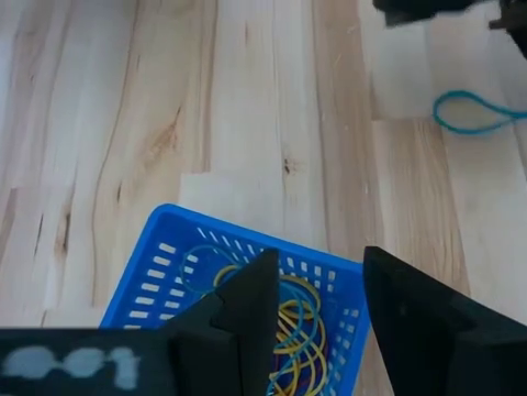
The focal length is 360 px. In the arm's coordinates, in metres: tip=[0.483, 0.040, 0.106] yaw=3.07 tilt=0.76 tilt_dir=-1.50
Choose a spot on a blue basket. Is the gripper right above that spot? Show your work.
Blue basket: at (152, 297)
Going straight down, the gripper lands at: (333, 301)
Error right in the picture: about -0.093 m
Error up in the picture: about 0.000 m
Picture right, in the arm's axes = (cos(yaw), sin(yaw)) = (cos(3.07), sin(3.07)) = (-0.997, 0.072)
Picture up, in the arm's axes = (-sin(yaw), cos(yaw)) = (-0.072, -0.997)
Move = error right * picture right + error up * picture up = -0.093 * (-0.997, 0.072) + 0.000 * (-0.072, -0.997) = (0.093, -0.007) m
Target = tip + move = (0.483, 0.040) + (0.093, -0.007) = (0.576, 0.033) m
Length of the move = sqrt(0.093^2 + (-0.007)^2) = 0.093 m
Lined up (within 0.02 m)? 0.093 >= 0.02, so no
